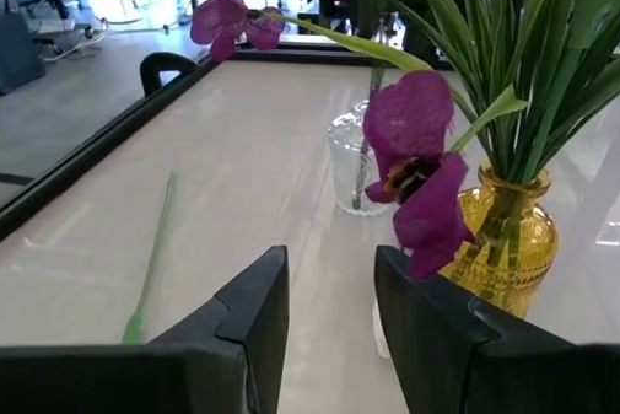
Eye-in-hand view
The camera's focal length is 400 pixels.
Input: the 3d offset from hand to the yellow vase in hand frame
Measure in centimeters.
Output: 10.4 centimeters right, 5.9 centimeters down, 9.8 centimeters forward
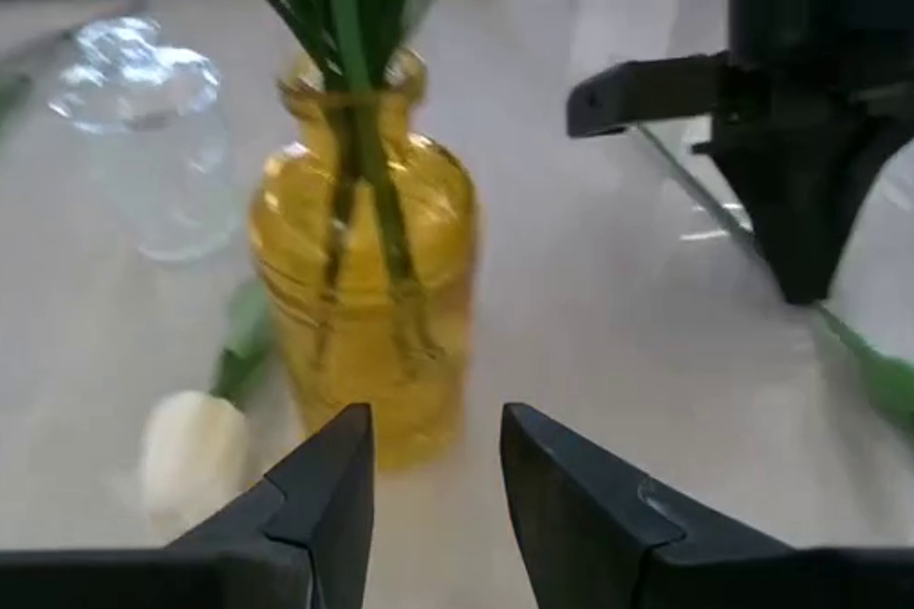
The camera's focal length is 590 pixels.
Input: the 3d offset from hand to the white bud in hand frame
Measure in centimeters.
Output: 7.2 centimeters left, 4.6 centimeters down, 6.7 centimeters forward
